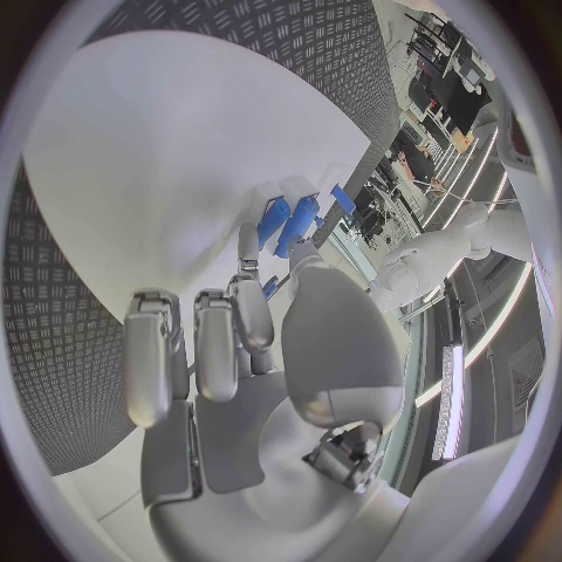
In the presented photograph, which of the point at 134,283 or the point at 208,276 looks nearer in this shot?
the point at 134,283

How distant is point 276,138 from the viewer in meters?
0.083

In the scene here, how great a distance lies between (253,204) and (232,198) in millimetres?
20

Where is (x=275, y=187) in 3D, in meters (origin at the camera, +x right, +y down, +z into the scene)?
(0.000, -0.056, 0.110)

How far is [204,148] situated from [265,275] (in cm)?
22.1

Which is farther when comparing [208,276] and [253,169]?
[208,276]

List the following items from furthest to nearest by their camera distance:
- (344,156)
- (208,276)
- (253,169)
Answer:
1. (344,156)
2. (208,276)
3. (253,169)

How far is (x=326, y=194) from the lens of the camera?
8.47 inches

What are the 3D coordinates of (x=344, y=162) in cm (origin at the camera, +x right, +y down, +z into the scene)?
(9.9, -13.4, 18.6)

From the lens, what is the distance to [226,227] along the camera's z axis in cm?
10.7

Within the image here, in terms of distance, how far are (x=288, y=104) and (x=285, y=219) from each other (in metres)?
0.063

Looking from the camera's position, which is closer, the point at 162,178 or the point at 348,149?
the point at 162,178

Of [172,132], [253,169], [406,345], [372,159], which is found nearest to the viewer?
[172,132]

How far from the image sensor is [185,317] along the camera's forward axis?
0.473 feet

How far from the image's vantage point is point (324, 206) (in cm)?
25.1

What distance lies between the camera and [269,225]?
4.44 inches

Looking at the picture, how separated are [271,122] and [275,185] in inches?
1.69

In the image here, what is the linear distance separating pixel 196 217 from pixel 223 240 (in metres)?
0.035

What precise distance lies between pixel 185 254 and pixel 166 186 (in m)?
0.043

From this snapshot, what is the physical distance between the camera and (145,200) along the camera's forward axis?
0.050 metres

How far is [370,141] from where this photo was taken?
214 mm

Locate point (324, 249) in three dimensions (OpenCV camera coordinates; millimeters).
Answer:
(402, -195, 1220)

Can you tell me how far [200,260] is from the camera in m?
0.108
